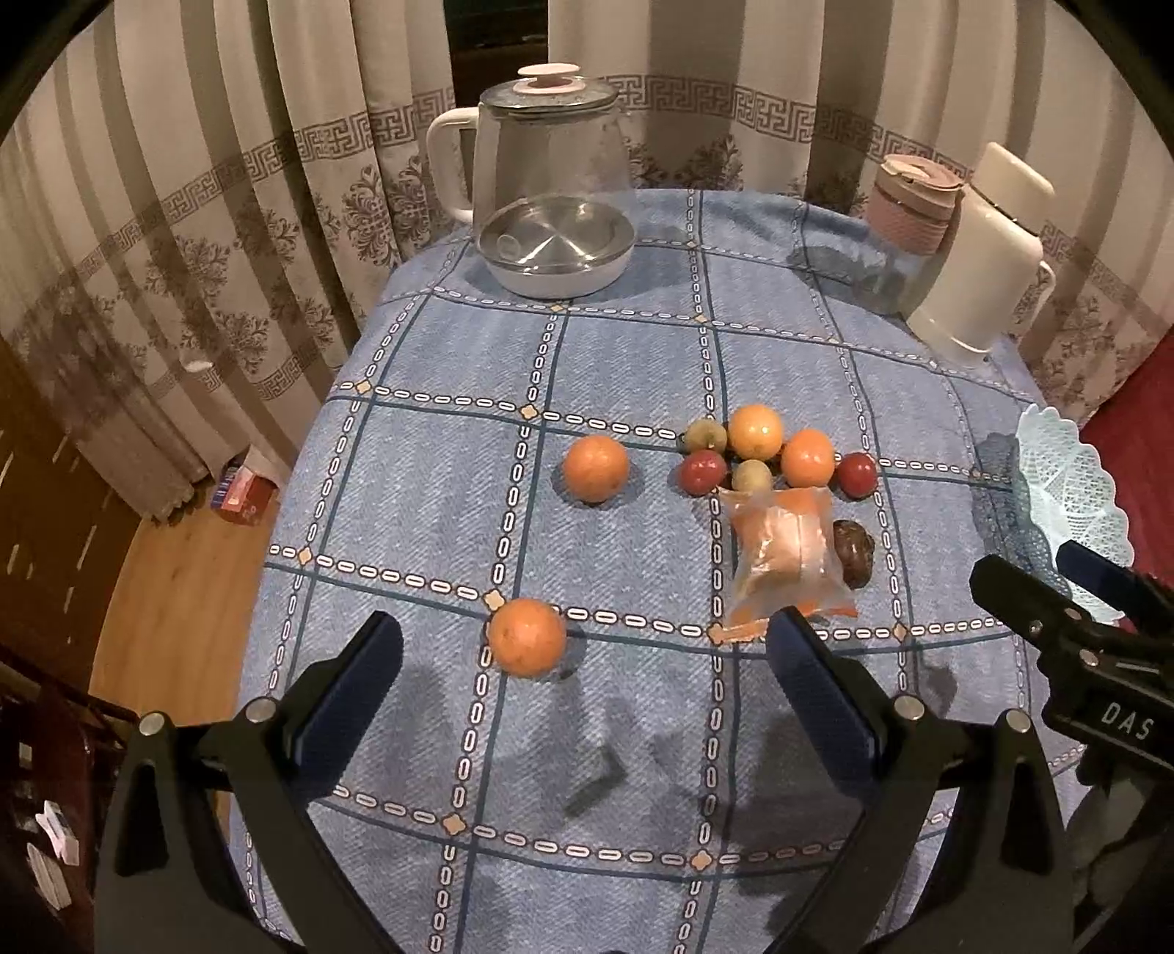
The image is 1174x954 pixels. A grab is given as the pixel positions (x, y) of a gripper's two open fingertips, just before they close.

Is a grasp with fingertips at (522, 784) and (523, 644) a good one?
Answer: No

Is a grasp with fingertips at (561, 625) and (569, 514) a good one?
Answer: No

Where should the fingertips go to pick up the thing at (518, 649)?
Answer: [[479, 669], [580, 613]]

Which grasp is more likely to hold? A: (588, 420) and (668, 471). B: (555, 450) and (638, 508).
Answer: B

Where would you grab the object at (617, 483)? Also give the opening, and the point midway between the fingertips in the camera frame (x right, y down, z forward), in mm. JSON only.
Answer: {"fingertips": [[546, 476], [643, 481]], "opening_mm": 59, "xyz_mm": [7, -3, 274]}

